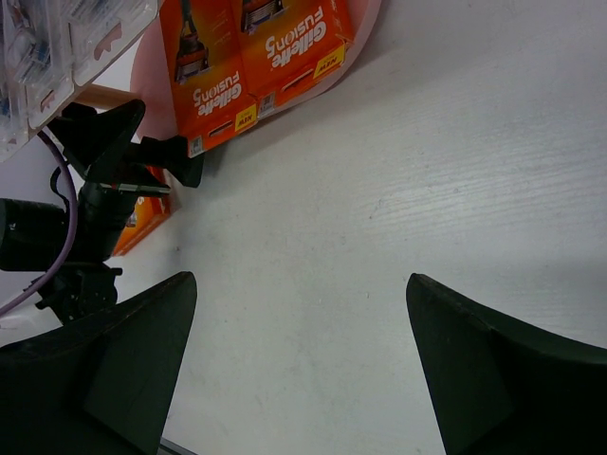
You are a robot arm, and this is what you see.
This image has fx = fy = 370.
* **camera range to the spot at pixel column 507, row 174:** 249 millimeters
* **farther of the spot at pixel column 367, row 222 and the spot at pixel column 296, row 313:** the spot at pixel column 296, row 313
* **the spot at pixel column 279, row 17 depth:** 303 millimeters
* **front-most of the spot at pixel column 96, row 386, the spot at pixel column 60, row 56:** the spot at pixel column 96, row 386
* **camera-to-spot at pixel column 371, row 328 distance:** 324 millimeters
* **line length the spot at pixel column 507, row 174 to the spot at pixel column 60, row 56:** 308 millimeters
